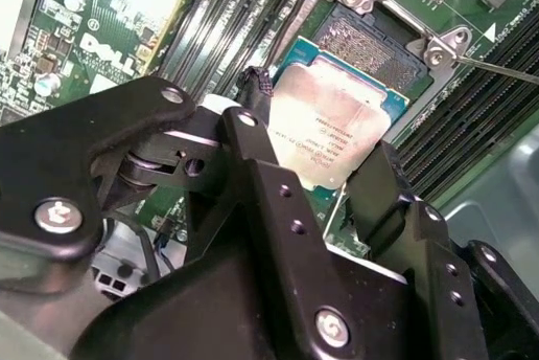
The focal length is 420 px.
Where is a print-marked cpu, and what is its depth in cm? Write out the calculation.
Pixel: (335, 134)
Opposite edges: (273, 94), (371, 151)
Apparent size = √((371 - 273)² + (151 - 94)²) = 113 px
Actual size ≈ 4.3 cm
Distance from the camera = focal length × actual size / apparent size = 420 × 4.3 / 113 = 16.0 cm
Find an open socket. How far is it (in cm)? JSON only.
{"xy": [376, 45], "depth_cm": 18.3}
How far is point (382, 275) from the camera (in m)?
0.09
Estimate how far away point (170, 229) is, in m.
0.25
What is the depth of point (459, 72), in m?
0.19
